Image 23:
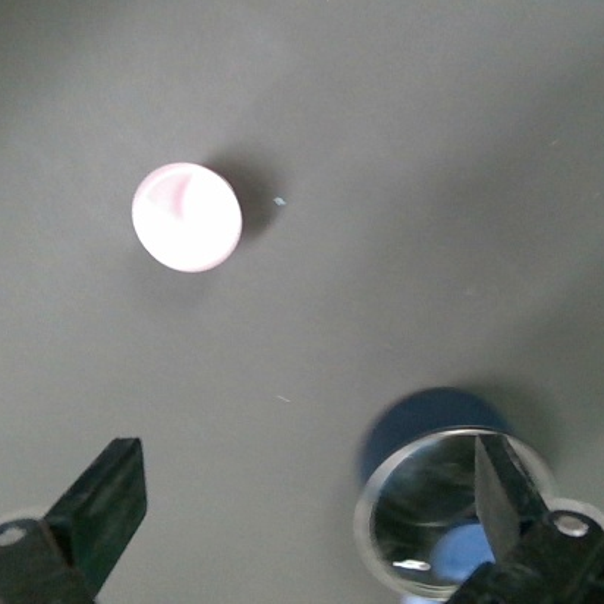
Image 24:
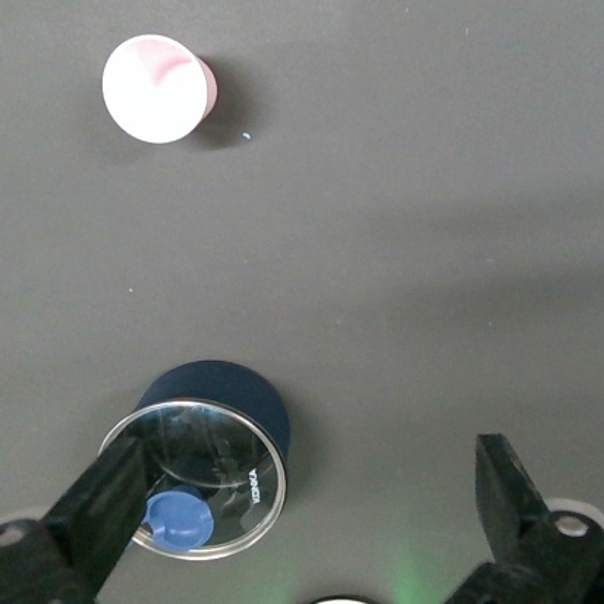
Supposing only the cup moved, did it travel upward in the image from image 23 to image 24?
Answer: Yes
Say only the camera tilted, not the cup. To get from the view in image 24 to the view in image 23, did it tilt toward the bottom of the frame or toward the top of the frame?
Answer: Toward the top of the frame
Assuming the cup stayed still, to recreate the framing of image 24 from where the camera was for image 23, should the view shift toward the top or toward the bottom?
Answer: Toward the bottom
